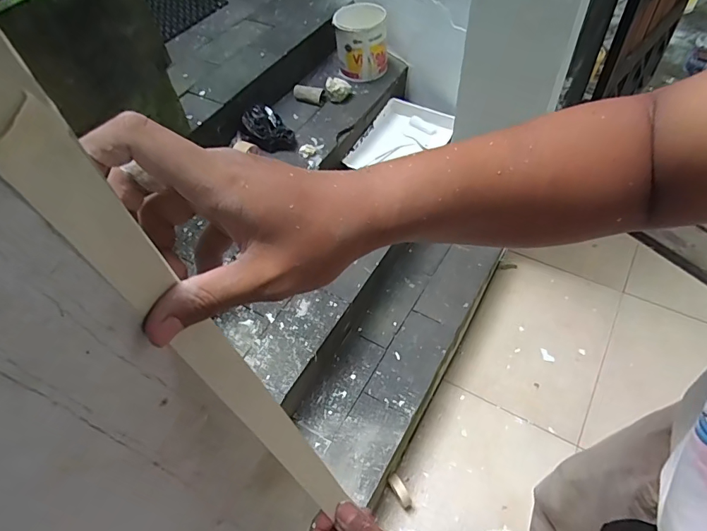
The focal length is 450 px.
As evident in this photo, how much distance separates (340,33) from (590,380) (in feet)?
4.444

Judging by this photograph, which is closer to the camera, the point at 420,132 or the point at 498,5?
the point at 498,5

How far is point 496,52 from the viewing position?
1.209m

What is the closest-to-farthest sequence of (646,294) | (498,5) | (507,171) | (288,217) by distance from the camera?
(288,217)
(507,171)
(498,5)
(646,294)

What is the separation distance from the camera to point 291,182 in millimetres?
227

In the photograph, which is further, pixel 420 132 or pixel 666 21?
pixel 666 21

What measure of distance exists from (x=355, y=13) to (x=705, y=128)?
137.6 centimetres

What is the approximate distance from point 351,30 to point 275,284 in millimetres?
1407

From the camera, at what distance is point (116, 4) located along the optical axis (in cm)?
89.9

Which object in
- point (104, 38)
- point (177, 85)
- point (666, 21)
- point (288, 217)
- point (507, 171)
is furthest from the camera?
point (666, 21)

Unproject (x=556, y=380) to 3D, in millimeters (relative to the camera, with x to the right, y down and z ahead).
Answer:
(635, 361, 1394)

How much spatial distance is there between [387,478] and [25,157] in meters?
1.272

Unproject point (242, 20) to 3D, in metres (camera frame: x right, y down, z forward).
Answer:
(-0.395, -0.868, 1.582)

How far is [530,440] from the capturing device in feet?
4.228

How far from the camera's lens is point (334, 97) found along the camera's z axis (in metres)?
1.475

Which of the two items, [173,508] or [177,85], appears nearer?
[173,508]

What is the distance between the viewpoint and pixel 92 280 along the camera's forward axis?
0.588 feet

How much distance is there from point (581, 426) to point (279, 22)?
1.652 meters

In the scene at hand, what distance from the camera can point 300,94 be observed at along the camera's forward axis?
4.928 ft

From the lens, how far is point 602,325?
4.873 ft

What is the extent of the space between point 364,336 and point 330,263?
1110 mm

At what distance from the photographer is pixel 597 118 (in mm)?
305

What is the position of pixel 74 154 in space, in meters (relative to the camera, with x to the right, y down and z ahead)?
(-0.096, -0.038, 0.154)
